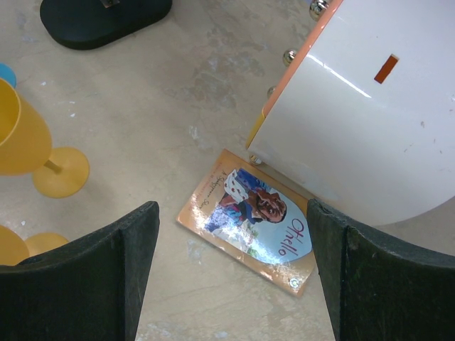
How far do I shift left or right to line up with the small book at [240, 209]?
1.3 cm right
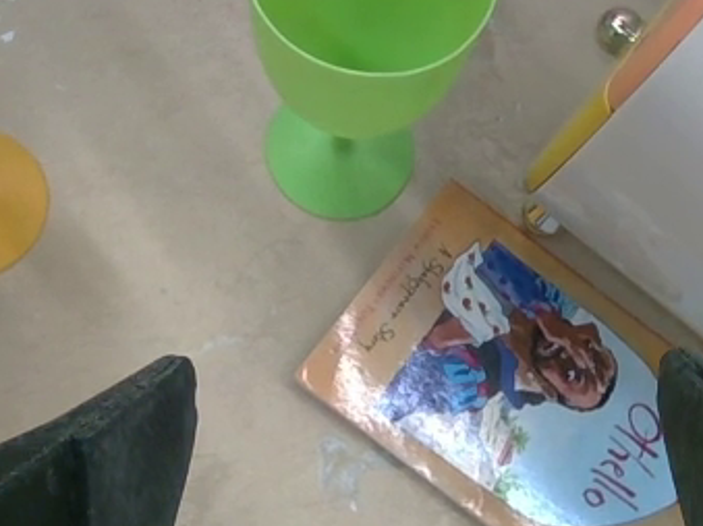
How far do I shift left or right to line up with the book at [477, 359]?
2.7 cm right
